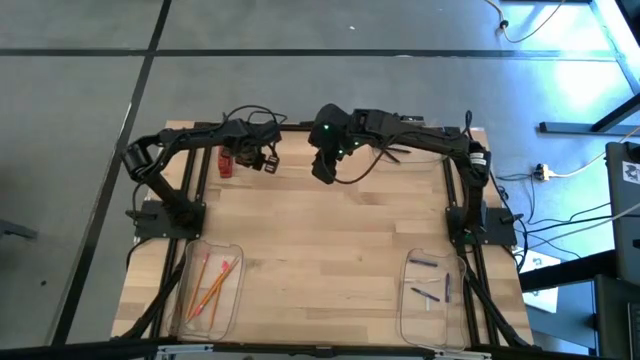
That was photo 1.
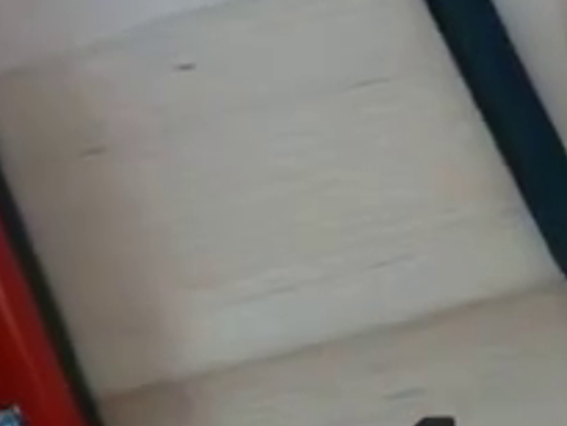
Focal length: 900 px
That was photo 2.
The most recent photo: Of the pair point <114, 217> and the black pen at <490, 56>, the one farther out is point <114, 217>.
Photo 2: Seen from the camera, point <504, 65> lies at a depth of 15cm.
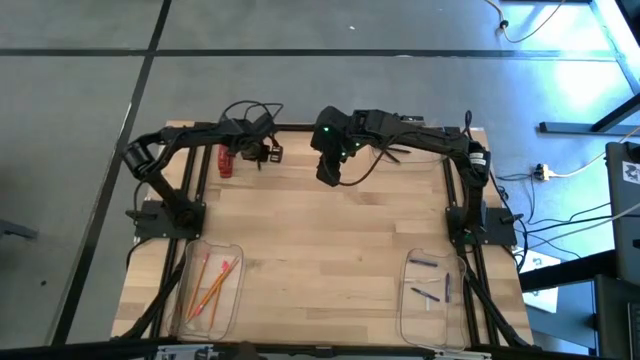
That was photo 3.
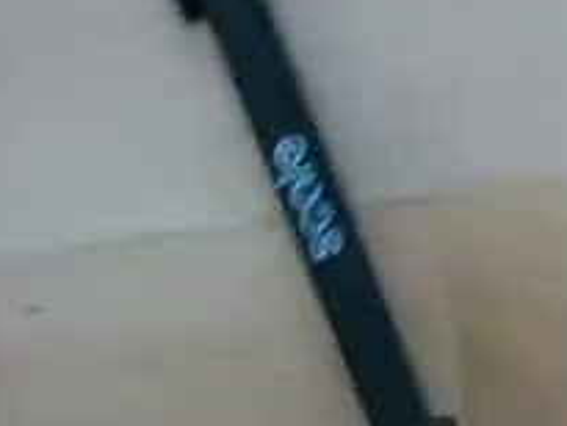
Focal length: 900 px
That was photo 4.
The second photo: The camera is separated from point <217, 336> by 17cm.
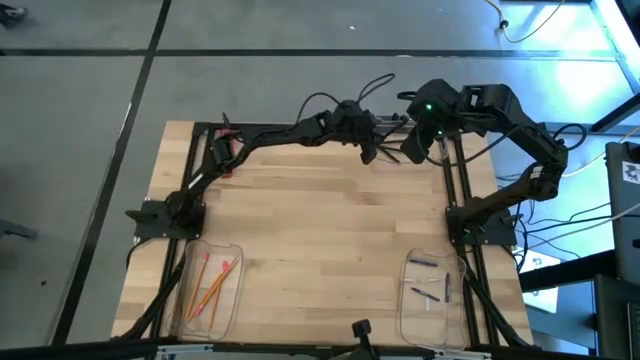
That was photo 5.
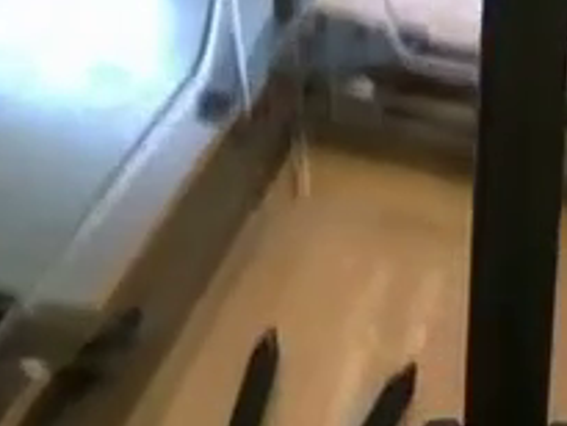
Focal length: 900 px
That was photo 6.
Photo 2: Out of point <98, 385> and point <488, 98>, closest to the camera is point <488, 98>.
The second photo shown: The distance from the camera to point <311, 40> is 16cm.
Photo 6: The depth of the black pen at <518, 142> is 10cm.
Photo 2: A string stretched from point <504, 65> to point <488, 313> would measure 4cm.
